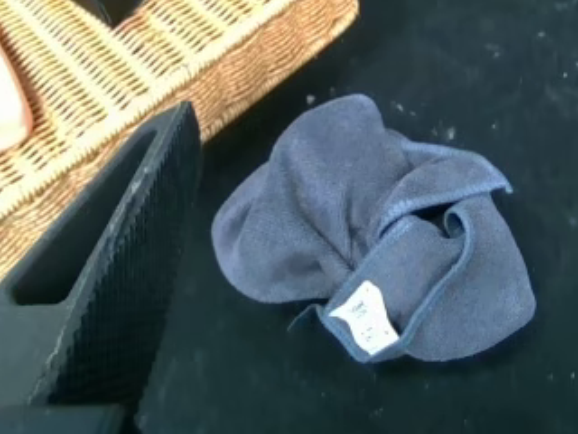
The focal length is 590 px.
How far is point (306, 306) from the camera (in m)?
0.309
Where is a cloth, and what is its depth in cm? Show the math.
Location: (371, 237)
Edges: (261, 166), (528, 321)
Apparent size = sqrt((528 - 261)^2 + (321 - 166)^2) = 309 px
Physical size: about 14.9 cm
Distance = focal length * physical size / apparent size = 590 * 14.9 / 309 = 28.4 cm
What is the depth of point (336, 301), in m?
0.272
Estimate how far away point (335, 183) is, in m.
0.276
